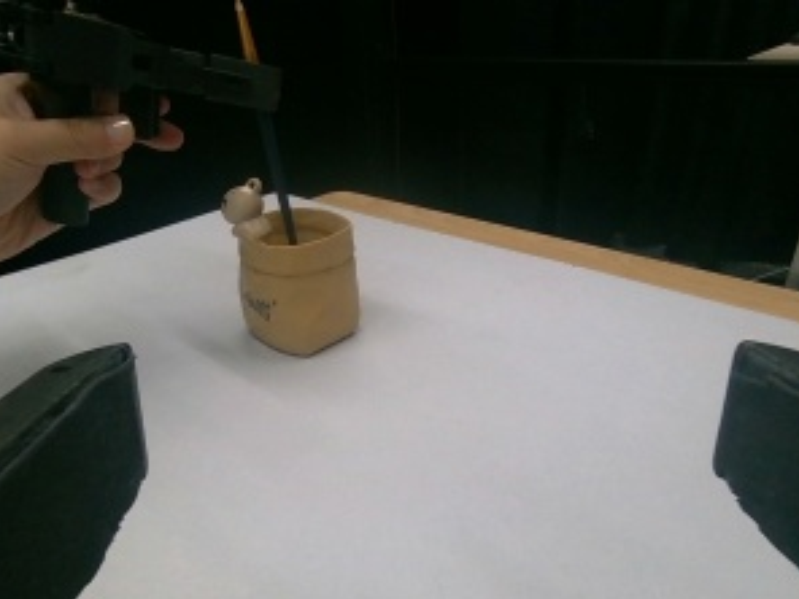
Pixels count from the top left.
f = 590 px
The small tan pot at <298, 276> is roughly 7.4 centimetres across.
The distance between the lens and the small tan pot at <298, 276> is 35.7 centimetres.
